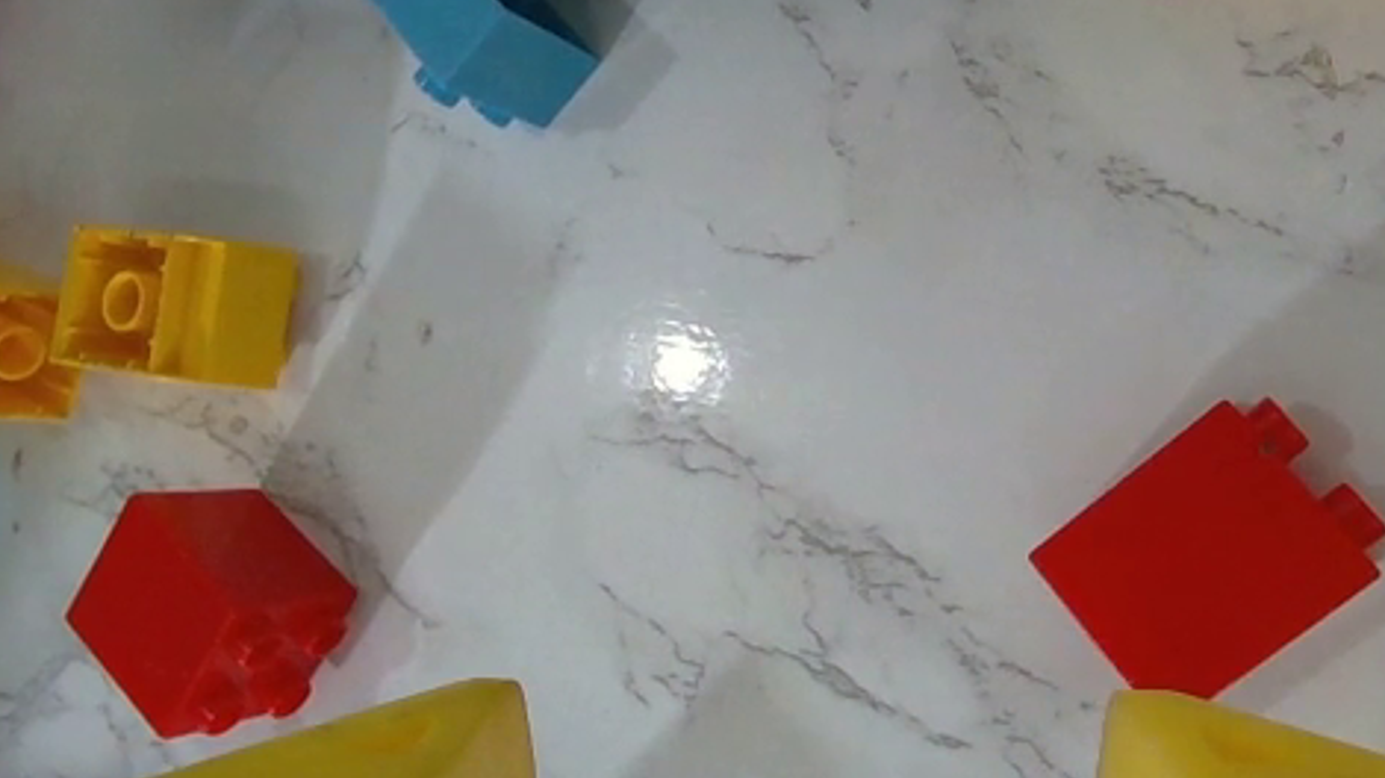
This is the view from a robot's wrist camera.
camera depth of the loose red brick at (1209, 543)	17 centimetres
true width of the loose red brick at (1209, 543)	4 centimetres
